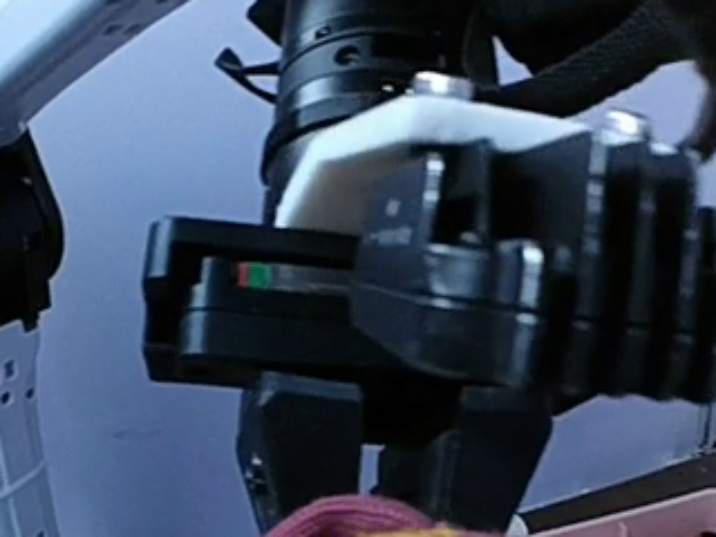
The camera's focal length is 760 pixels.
Operator: At what distance from the camera does the surface at (117,466) appear (cm)?
Robot: 65.5
Operator: In the actual world, the surface at (117,466) is how far from the surface at (392,10) (cm)?
Robot: 58.2
Operator: i need the depth for the surface at (473,345)
Use cm.
Robot: 6.4
Operator: What depth would a depth sensor at the camera report for the surface at (392,10) (cm)?
Robot: 17.7
